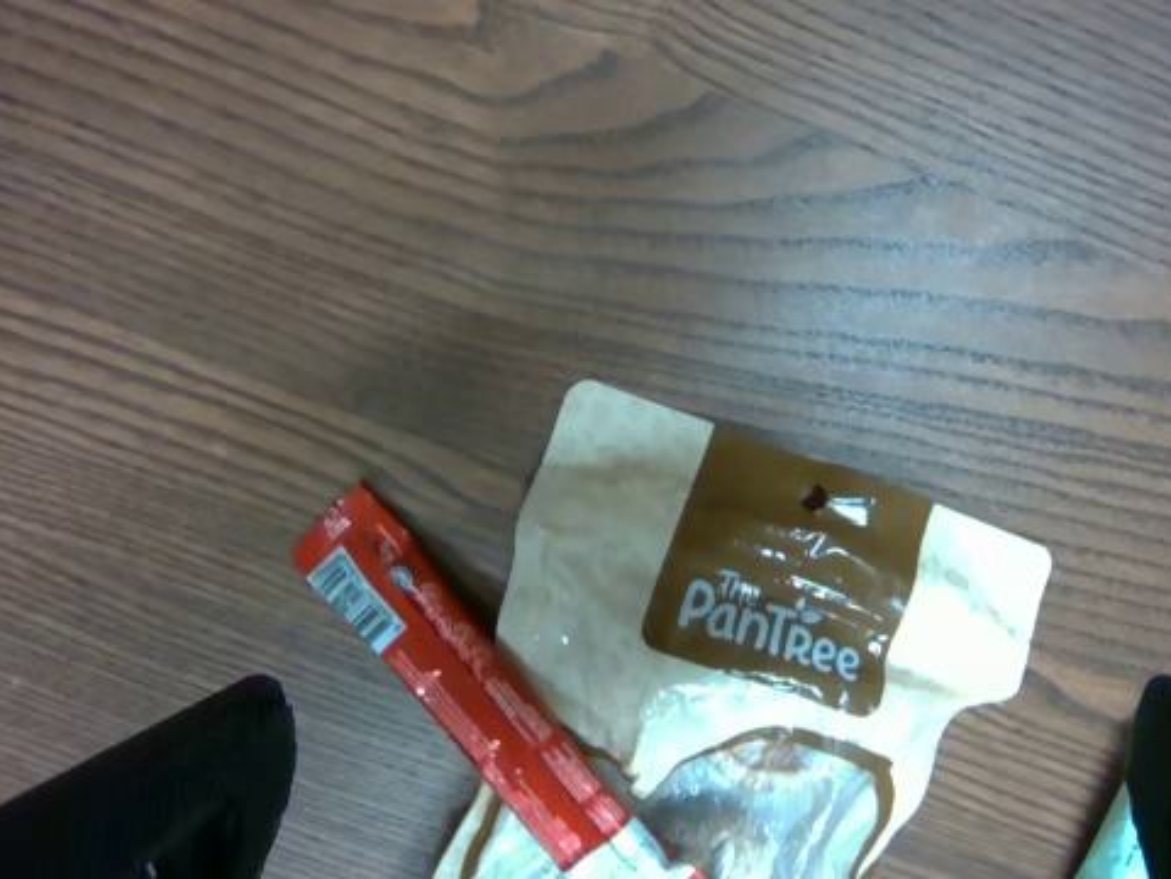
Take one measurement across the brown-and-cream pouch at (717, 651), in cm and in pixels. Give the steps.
Real span ≈ 13.4 cm
Edge pixels: (511, 581), (942, 729)
Span in pixels = √((942 - 511)² + (729 - 581)²) = 456 px
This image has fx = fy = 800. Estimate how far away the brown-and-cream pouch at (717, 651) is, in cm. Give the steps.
Distance from the camera = focal length × real span / span in pixels = 800 × 13.4 / 456 = 23.5 cm
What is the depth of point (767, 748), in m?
0.223
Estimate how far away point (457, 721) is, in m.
0.227
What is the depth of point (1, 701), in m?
0.245
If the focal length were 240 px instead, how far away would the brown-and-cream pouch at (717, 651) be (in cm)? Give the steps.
Distance from the camera = focal length × real span / span in pixels = 240 × 13.4 / 456 = 7.1 cm
